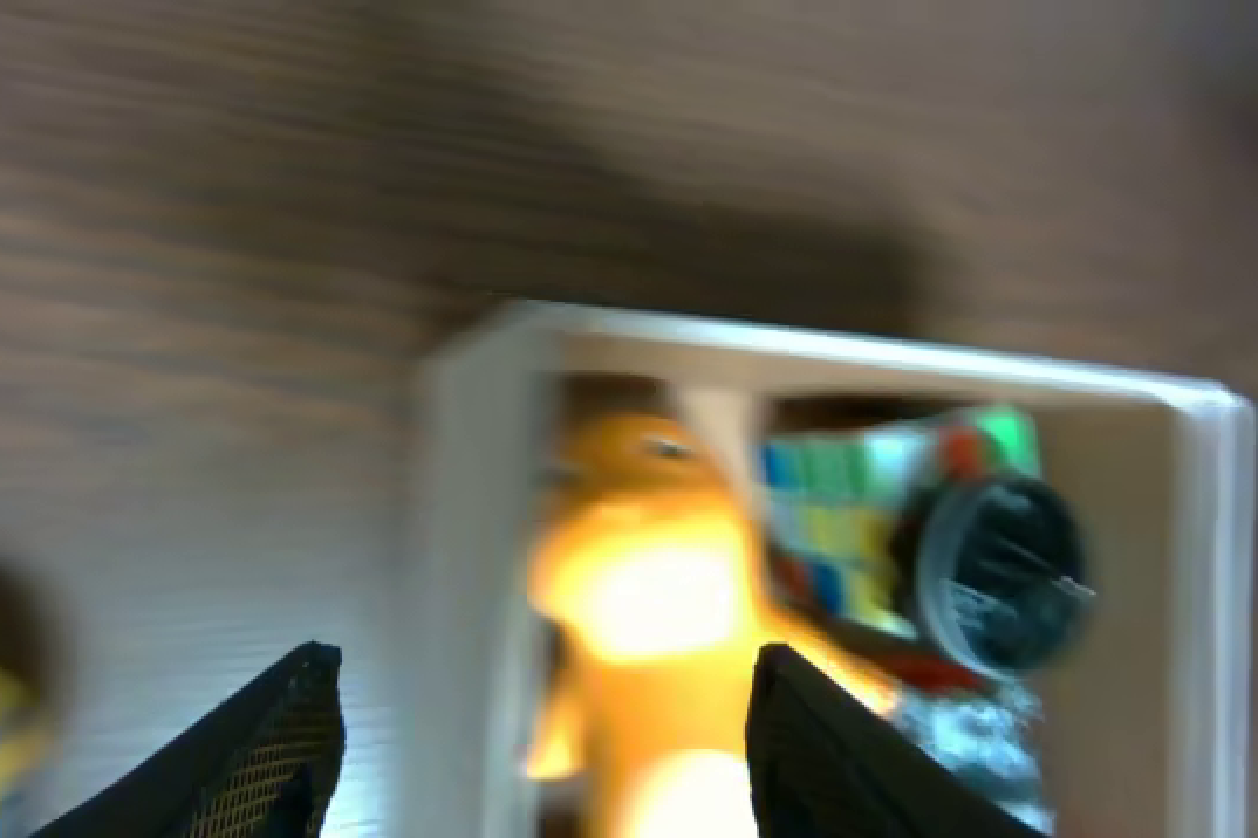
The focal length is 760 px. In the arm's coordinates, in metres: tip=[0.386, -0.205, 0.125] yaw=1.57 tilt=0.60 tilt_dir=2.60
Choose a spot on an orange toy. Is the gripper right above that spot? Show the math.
Orange toy: at (650, 584)
Spot straight below the gripper: (376, 554)
Error right in the image: about 0.055 m
Error up in the image: about -0.001 m
Image right, in the arm's axes = (cos(yaw), sin(yaw)) = (cos(1.57), sin(1.57)) = (0.001, 1.000)
Image up, in the arm's axes = (-sin(yaw), cos(yaw)) = (-1.000, 0.001)
Move = error right * image right + error up * image up = 0.055 * (0.001, 1.000) + (-0.001) * (-1.000, 0.001) = (0.001, 0.055) m
Goal = tip + move = (0.386, -0.205) + (0.001, 0.055) = (0.387, -0.150) m
Length of the move = sqrt(0.001^2 + 0.055^2) = 0.055 m
Lined up (within 0.02 m)? 0.055 >= 0.02, so no
